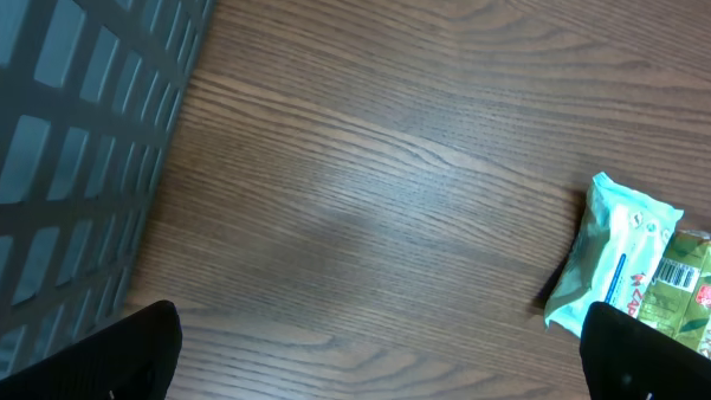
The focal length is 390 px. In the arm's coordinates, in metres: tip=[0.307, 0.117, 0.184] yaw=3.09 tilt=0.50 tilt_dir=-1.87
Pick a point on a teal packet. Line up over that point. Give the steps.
Teal packet: pixel (615, 264)
Spot straight below the gripper: (337, 239)
Gap right in the image ≈ 0.205 m
Gap up in the image ≈ -0.015 m
Image right, in the arm's axes = (cos(yaw), sin(yaw)) = (cos(3.09), sin(3.09)) = (-0.999, 0.052)
Image up, in the arm's axes = (-sin(yaw), cos(yaw)) = (-0.052, -0.999)
Move = gap right * image right + gap up * image up = 0.205 * (-0.999, 0.052) + (-0.015) * (-0.052, -0.999) = (-0.204, 0.026) m
Goal = tip + move = (0.307, 0.117) + (-0.204, 0.026) = (0.103, 0.143) m
Distance to move = sqrt((-0.204)^2 + 0.026^2) = 0.206 m
Lined up before the move (within 0.02 m)? 0.206 >= 0.02, so no
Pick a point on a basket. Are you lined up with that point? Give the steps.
Basket: pixel (76, 128)
Spot straight below the gripper: (337, 239)
Gap right in the image ≈ -0.098 m
Gap up in the image ≈ 0.054 m
Image right, in the arm's axes = (cos(yaw), sin(yaw)) = (cos(3.09), sin(3.09)) = (-0.999, 0.052)
Image up, in the arm's axes = (-sin(yaw), cos(yaw)) = (-0.052, -0.999)
Move = gap right * image right + gap up * image up = -0.098 * (-0.999, 0.052) + 0.054 * (-0.052, -0.999) = (0.095, -0.059) m
Goal = tip + move = (0.307, 0.117) + (0.095, -0.059) = (0.402, 0.058) m
Distance to move = sqrt(0.095^2 + (-0.059)^2) = 0.112 m
Lined up (within 0.02 m)? 0.112 >= 0.02, so no
